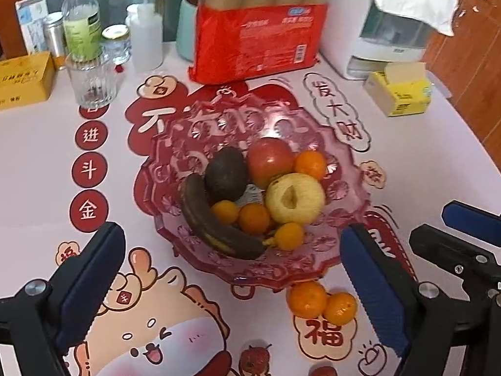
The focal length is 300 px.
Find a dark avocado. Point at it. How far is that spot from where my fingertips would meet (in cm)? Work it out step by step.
Where the fingertips would meet: at (228, 224), depth ~ 13.1 cm
Dark avocado: at (226, 177), depth ~ 36.3 cm
Ahead = object depth - fingertip depth = 36.3 - 13.1 = 23.2 cm
Right of the fingertips ~ -0.2 cm
Down from the fingertips ~ 0.3 cm
Total distance = sqrt(ahead**2 + right**2 + down**2) = sqrt(23.2**2 + (-0.2)**2 + 0.3**2) = 23.2 cm
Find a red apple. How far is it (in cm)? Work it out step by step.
Position in the image: (270, 157)
Opposite edges: (248, 171), (289, 146)
Apparent span = sqrt((289 - 248)**2 + (171 - 146)**2) = 48 px
True span ~ 6.2 cm
Distance from the camera = focal length * true span / apparent span = 300 * 6.2 / 48 = 38.8 cm
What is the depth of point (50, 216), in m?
0.342
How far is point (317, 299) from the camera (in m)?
0.287
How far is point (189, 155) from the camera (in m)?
0.401
